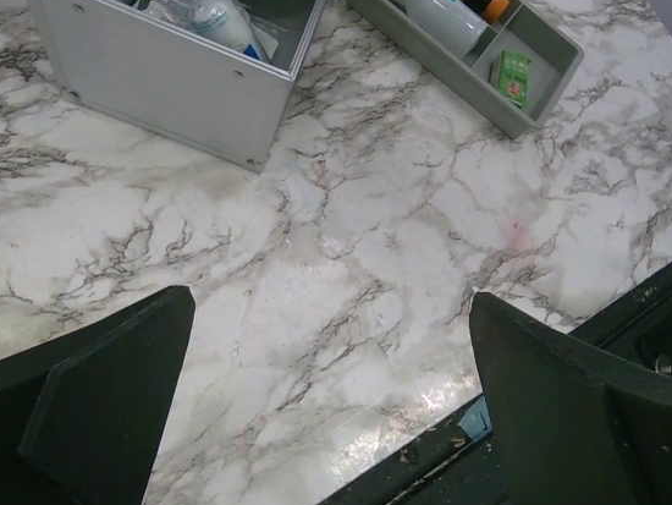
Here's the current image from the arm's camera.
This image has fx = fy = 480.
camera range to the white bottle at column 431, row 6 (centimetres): 45.4
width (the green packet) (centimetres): 3.7
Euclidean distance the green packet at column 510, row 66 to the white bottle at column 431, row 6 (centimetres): 10.1
